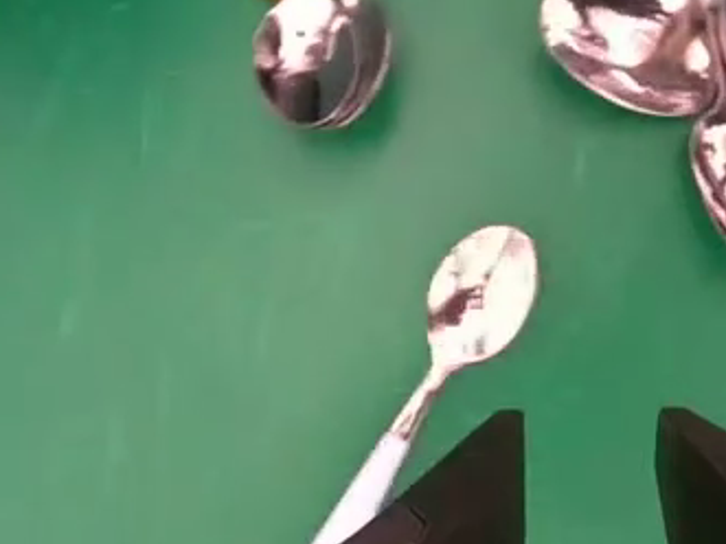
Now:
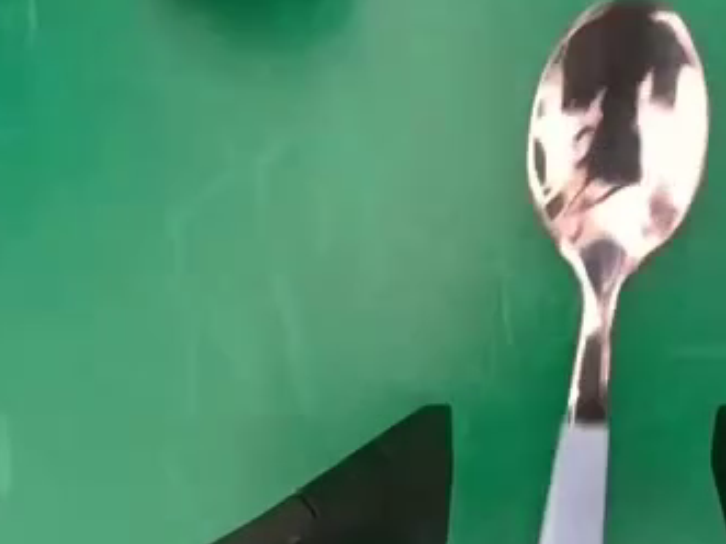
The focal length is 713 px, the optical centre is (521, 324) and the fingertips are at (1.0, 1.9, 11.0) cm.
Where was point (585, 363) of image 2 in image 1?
[415, 404]
